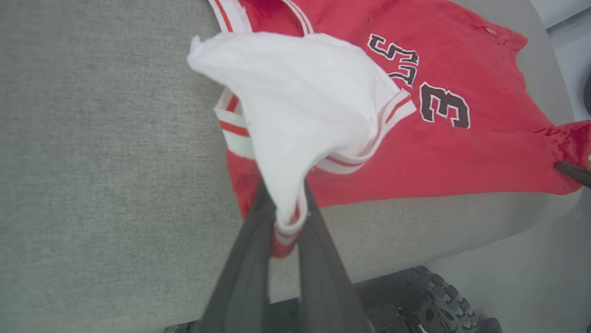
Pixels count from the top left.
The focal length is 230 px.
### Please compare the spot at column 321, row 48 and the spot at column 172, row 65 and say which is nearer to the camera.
spot at column 321, row 48

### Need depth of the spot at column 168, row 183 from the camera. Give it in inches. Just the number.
6.1

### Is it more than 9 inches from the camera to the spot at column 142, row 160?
no

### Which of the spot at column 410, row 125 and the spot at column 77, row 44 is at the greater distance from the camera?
spot at column 410, row 125

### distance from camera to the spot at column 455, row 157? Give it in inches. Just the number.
9.0

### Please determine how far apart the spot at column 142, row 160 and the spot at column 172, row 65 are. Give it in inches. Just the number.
2.8

